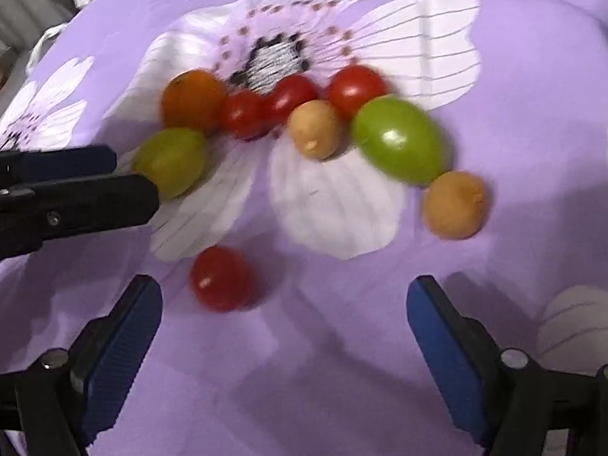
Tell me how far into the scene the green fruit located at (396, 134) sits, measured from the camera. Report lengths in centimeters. 14.9 cm, roughly.
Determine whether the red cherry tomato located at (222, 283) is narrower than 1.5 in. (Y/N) Y
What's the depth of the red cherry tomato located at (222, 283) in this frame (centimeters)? Roughly 14.4 cm.
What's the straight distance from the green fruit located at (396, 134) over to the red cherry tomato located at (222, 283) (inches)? Straight line: 3.6 in.
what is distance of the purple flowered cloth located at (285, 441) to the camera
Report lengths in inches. The depth is 4.3 in.
